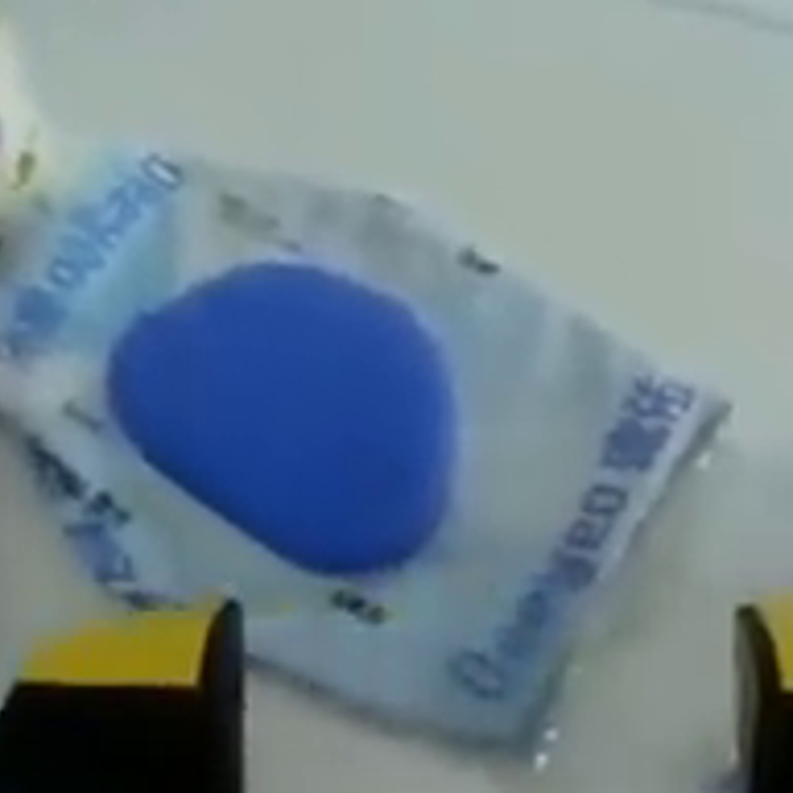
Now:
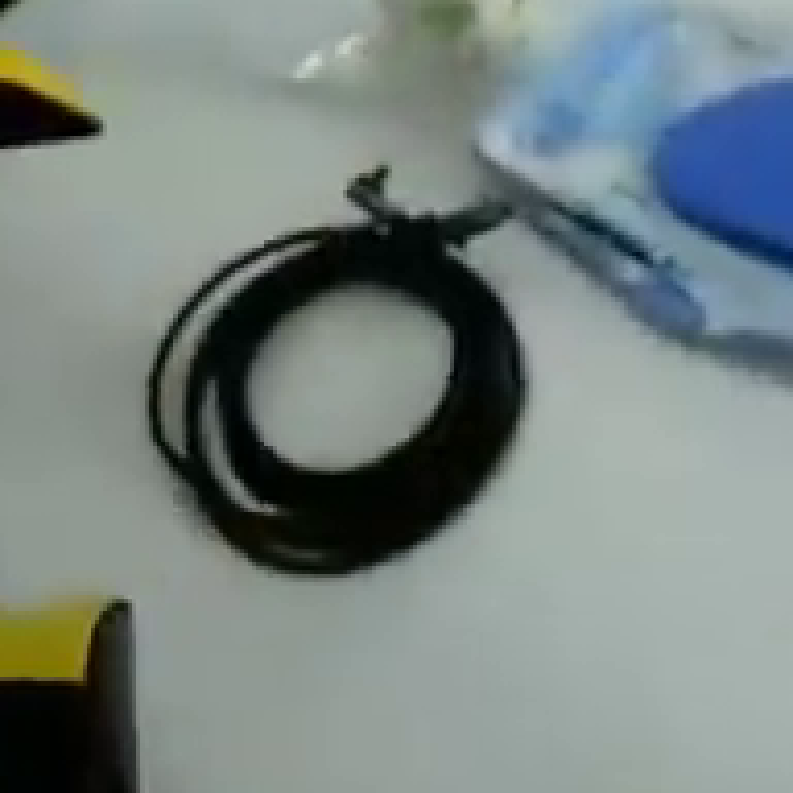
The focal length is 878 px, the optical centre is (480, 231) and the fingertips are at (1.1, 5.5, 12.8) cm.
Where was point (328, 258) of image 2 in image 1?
out of view
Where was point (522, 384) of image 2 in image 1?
out of view
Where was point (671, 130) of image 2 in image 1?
[130, 335]
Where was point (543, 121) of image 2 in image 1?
[19, 322]
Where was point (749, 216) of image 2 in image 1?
[184, 451]
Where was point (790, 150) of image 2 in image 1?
[244, 363]
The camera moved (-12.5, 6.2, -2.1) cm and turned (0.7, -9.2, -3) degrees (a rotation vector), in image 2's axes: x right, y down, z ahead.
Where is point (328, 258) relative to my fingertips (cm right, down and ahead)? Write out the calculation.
Match in image 1: out of view, so can't triangulate
Estimated depth: about 27.4 cm
Right of the camera = (x - centre x) * depth / focal length = (328 - 480) * 27.4 / 878 = -4.7 cm
Down from the camera = (y - centre y) * depth / focal length = (258 - 231) * 27.4 / 878 = 0.8 cm
From the fingertips = (right, down, depth) - fingertips = (-4.7, 0.8, 27.4) - (1.1, 5.5, 12.8) = (-5.8, -4.7, 14.6) cm
Is that point where the fingertips would close? no
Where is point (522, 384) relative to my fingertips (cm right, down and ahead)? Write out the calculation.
Match in image 1: out of view, so can't triangulate
Estimated depth: about 23.6 cm
Right of the camera = (x - centre x) * depth / focal length = (522 - 480) * 23.6 / 878 = 1.1 cm
Down from the camera = (y - centre y) * depth / focal length = (384 - 231) * 23.6 / 878 = 4.1 cm
From the fingertips = (right, down, depth) - fingertips = (1.1, 4.1, 23.6) - (1.1, 5.5, 12.8) = (0.0, -1.4, 10.8) cm
Is that point where the fingertips would close? no
